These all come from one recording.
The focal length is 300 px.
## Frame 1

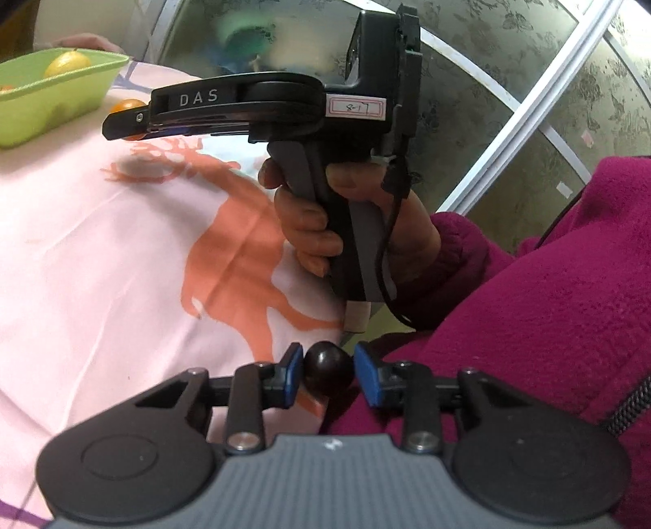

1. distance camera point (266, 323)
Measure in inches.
6.1 inches
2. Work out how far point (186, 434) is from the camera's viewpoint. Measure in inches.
2.2 inches
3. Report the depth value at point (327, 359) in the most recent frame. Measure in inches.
5.6 inches
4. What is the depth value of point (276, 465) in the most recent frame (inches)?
2.0 inches
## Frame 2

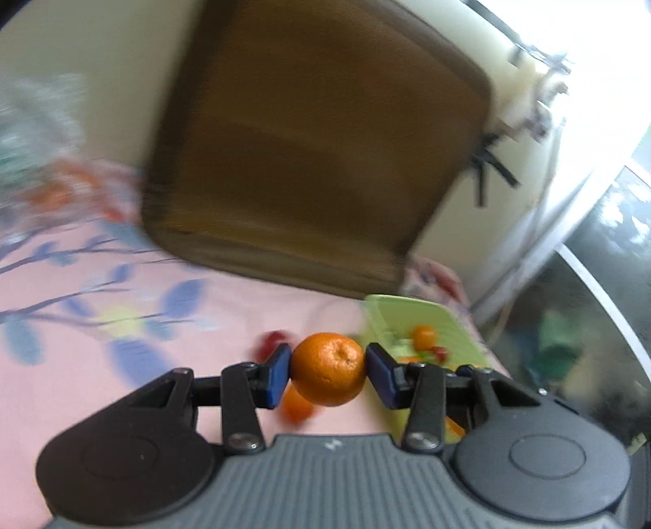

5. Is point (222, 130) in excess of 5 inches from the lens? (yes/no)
yes
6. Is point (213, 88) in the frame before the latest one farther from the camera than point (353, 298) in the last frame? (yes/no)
no
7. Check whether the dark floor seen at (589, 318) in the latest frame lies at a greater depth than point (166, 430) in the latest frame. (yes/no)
yes
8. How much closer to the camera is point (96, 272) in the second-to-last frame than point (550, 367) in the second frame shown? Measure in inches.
15.4 inches
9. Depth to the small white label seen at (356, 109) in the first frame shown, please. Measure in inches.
5.1 inches
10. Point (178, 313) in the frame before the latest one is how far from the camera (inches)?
5.1 inches
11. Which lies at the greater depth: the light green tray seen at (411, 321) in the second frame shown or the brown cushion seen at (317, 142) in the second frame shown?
the light green tray
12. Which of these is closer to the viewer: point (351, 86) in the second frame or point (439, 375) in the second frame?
point (439, 375) in the second frame
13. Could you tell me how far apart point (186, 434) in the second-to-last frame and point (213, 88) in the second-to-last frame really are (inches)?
5.1 inches
